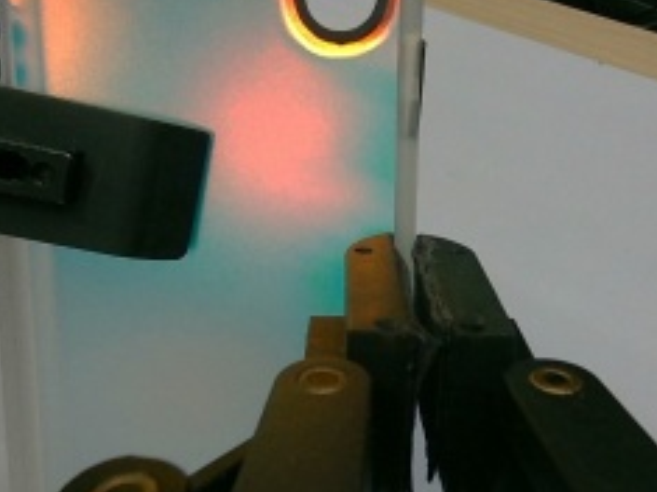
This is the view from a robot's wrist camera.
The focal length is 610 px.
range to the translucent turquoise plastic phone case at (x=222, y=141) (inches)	4.0
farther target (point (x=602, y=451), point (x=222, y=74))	point (x=222, y=74)
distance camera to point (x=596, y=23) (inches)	17.0
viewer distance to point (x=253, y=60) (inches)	3.8
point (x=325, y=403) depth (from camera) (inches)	2.7
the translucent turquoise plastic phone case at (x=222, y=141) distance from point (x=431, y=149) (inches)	9.2
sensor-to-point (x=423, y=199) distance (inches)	11.6
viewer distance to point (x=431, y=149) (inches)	12.6
